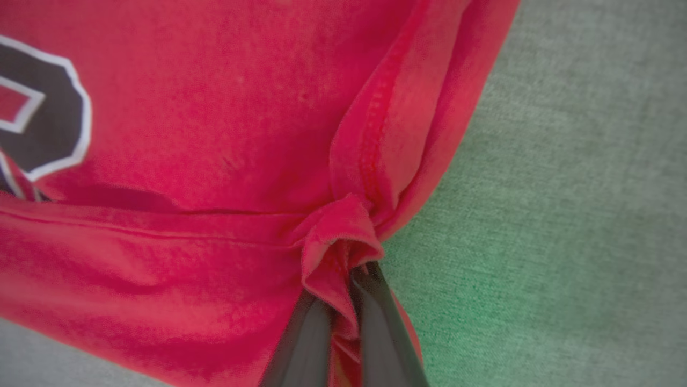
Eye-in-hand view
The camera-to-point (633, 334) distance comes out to 9 centimeters.
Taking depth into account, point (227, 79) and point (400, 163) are 6 centimeters apart.
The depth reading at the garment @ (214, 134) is 8 centimeters.
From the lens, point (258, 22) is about 7 centimeters away.
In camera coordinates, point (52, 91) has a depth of 8 centimeters.
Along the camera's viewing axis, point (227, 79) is 8 centimeters out.
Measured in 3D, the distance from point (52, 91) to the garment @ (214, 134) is 6 centimeters.
